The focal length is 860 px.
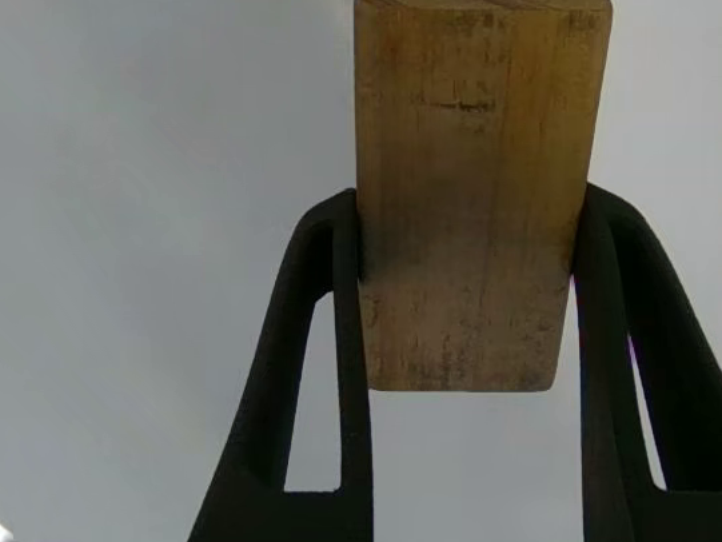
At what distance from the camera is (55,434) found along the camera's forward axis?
1.049 ft

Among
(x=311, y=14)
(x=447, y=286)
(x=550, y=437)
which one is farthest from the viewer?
(x=550, y=437)

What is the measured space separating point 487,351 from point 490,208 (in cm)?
2.6

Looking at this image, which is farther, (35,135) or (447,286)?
(35,135)

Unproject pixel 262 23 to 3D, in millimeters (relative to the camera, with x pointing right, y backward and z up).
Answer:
(-32, -279, 81)

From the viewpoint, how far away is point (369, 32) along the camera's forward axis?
0.110 m

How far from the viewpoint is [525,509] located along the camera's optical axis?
0.338 m

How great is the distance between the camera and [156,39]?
0.918 ft

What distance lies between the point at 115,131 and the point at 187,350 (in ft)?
0.267

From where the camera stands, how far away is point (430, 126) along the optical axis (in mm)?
116

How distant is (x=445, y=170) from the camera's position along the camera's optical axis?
12.0 centimetres

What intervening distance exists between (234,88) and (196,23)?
2.4 centimetres

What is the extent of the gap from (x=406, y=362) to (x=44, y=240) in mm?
199

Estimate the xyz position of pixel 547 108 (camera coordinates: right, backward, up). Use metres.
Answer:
(0.025, -0.114, 0.022)

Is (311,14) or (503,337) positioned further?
(311,14)

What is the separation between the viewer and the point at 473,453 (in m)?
0.329

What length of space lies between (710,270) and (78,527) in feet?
0.839

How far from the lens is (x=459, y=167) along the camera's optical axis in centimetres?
12.0

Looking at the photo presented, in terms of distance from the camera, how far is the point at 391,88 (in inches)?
4.48

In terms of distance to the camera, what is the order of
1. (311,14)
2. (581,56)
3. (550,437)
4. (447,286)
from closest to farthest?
(581,56) → (447,286) → (311,14) → (550,437)

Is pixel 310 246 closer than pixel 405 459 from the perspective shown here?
Yes

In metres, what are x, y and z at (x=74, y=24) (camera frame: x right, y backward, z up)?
(-0.092, -0.277, 0.079)

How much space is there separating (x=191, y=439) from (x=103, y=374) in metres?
0.040
